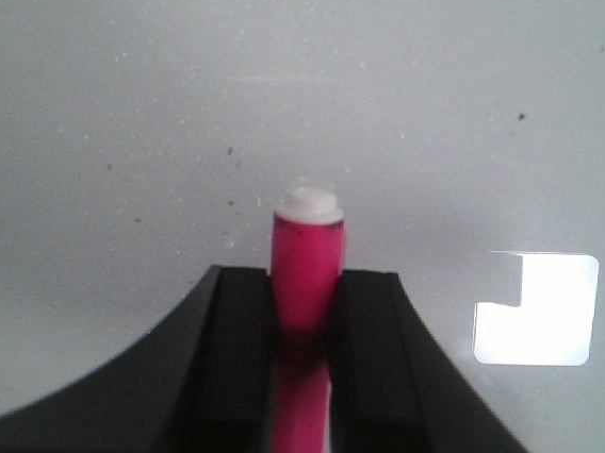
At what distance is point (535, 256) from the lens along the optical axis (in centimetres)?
12.5

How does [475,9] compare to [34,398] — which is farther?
[34,398]

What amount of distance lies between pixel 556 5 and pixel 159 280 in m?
0.110

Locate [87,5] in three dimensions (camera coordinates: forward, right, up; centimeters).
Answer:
(11.5, -4.8, 4.9)

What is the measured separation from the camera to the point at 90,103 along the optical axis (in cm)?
12.0

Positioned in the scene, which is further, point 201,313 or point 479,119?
point 479,119

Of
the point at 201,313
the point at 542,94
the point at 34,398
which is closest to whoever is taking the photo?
the point at 201,313

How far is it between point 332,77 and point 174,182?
45mm

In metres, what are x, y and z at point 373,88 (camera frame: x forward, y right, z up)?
(0.117, 0.016, 0.031)

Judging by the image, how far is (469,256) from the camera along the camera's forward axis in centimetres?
12.5

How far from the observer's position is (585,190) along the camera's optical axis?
0.397 feet

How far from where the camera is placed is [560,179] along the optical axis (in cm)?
12.0

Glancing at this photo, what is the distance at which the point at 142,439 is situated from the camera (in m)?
0.063

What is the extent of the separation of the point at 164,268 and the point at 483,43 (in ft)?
0.297

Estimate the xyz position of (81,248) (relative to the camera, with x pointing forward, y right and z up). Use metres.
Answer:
(0.128, -0.053, -0.005)

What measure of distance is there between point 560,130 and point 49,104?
11.7 centimetres

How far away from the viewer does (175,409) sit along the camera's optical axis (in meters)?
0.070

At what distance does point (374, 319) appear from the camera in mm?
97

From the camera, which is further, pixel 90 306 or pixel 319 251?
pixel 90 306

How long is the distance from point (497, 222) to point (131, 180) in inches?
3.42

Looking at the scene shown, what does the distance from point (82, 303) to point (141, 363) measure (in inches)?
2.32

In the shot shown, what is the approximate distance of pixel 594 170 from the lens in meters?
0.120

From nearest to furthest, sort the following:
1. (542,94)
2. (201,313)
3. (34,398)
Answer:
(201,313) < (542,94) < (34,398)
